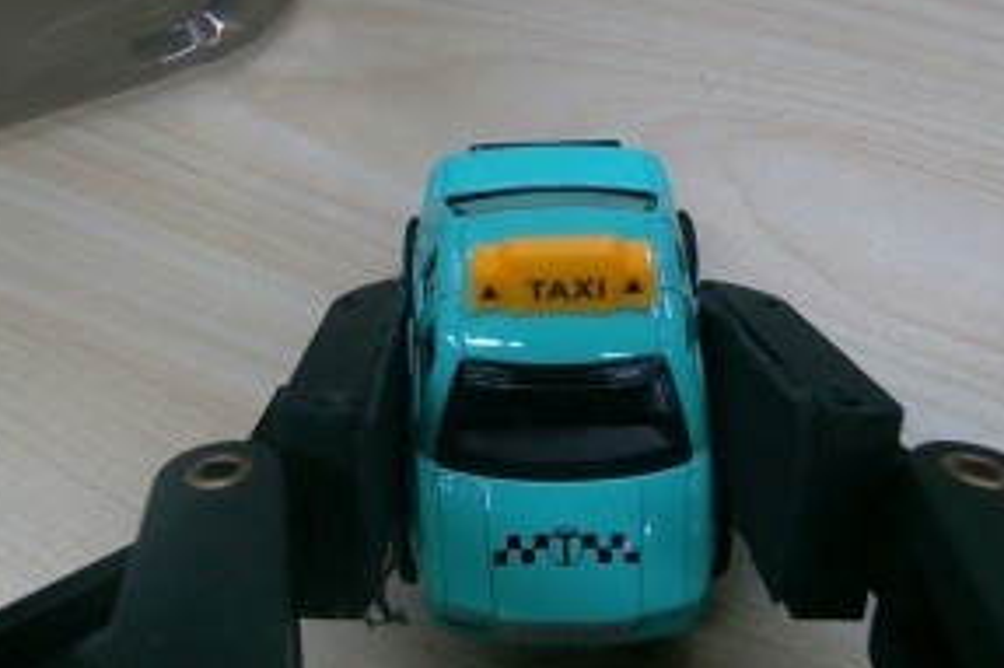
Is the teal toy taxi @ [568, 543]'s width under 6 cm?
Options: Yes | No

Yes

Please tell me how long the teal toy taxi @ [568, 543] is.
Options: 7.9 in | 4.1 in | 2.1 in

2.1 in

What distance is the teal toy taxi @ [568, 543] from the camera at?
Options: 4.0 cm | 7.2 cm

7.2 cm

